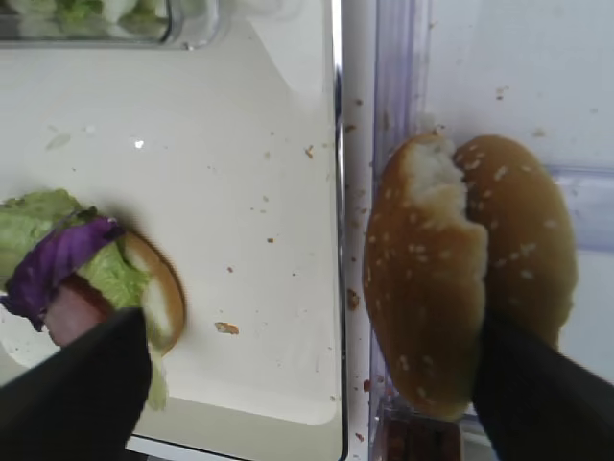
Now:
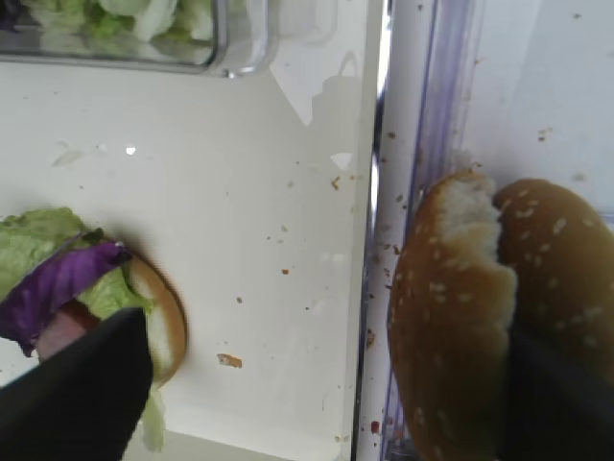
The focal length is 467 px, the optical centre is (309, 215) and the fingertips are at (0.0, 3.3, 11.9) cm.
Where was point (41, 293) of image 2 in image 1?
[43, 268]
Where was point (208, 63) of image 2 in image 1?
[165, 38]
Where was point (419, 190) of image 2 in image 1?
[388, 155]
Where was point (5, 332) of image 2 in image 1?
[15, 309]
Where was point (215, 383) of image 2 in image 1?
[214, 351]
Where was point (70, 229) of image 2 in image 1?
[66, 208]
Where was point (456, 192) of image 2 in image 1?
[419, 155]
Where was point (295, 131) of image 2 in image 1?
[265, 102]
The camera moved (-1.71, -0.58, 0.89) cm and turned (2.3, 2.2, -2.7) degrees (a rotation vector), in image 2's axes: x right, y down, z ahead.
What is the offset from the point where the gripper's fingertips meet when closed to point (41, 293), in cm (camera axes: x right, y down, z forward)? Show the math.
Same point in image 1: (43, 268)
Lens distortion: small
Without the rotation = (43, 268) rotated by (-2.3, -2.2, 2.7) degrees = (15, 275)
Disparity in x = 15 − 41 = -26 px
Pixels from centre = 15 − 309 = -294 px
Depth = (focal length × move right − pixels from centre × move ahead) ÷ disparity = (467 × (-1.71) − (-294) × 0.89) ÷ (-26) = (-798.57 − (-261.66)) ÷ (-26) = -536.91 ÷ (-26) = 20.7 cm
Right of the camera ≈ -11.7 cm
Down from the camera ≈ 3.4 cm
From the fingertips = (right, down, depth) − fingertips = (-11.7, 3.4, 20.7) − (0.0, 3.3, 11.9) = (-11.7, 0.1, 8.8) cm
Is that point where the fingertips would close? no
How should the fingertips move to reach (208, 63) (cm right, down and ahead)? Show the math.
Same point in image 1: (165, 38)
Lens distortion: small
Without the rotation = (165, 38) rotated by (-2.3, -2.2, 2.7) degrees = (155, 50)
Disparity in x = 155 − 208 = -53 px
Pixels from centre = 155 − 309 = -154 px
Depth = (focal length × move right − pixels from centre × move ahead) ÷ disparity = (467 × (-1.71) − (-154) × 0.89) ÷ (-53) = (-798.57 − (-137.06)) ÷ (-53) = -661.51 ÷ (-53) = 12.5 cm
Right of the camera = (x − centre x) × depth ÷ focal length = (208 − 309) × 12.5 ÷ 467 = -2.7 cm
Down from the camera = (y − centre y) × depth ÷ focal length = (63 − 215) × 12.5 ÷ 467 = -4.1 cm
From the fingertips = (right, down, depth) − fingertips = (-2.7, -4.1, 12.5) − (0.0, 3.3, 11.9) = (-2.7, -7.4, 0.6) cm
Is that point where the fingertips would close? no
